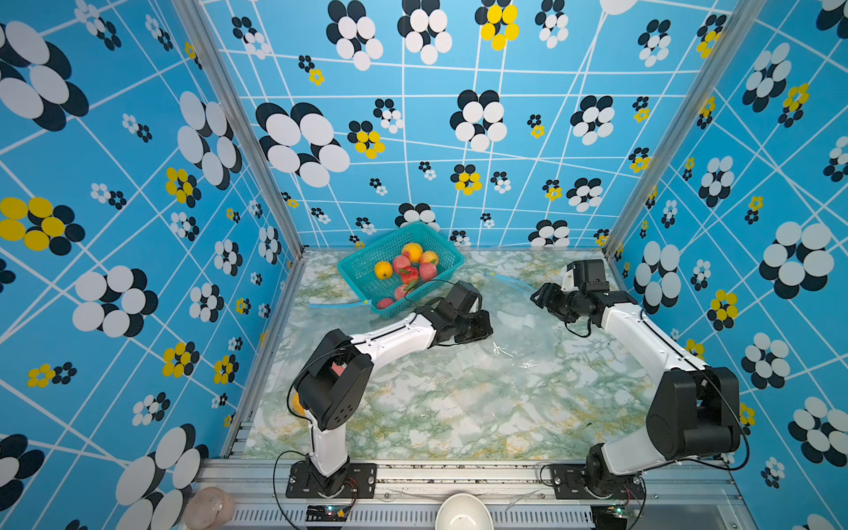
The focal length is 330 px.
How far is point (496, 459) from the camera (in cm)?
78.8
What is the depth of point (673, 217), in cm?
94.5
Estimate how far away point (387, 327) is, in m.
0.58
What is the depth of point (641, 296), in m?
1.07
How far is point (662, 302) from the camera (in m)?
0.99
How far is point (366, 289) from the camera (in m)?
1.12
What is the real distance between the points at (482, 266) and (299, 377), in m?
0.80
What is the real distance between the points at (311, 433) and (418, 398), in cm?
37.4
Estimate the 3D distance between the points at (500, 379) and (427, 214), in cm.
60.5
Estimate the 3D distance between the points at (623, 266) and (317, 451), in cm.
113.2
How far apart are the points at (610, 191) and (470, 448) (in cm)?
90.7
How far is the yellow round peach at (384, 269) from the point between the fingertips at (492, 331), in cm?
43.3
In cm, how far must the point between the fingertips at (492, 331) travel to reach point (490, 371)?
12.7
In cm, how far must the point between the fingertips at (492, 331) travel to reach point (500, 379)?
14.5
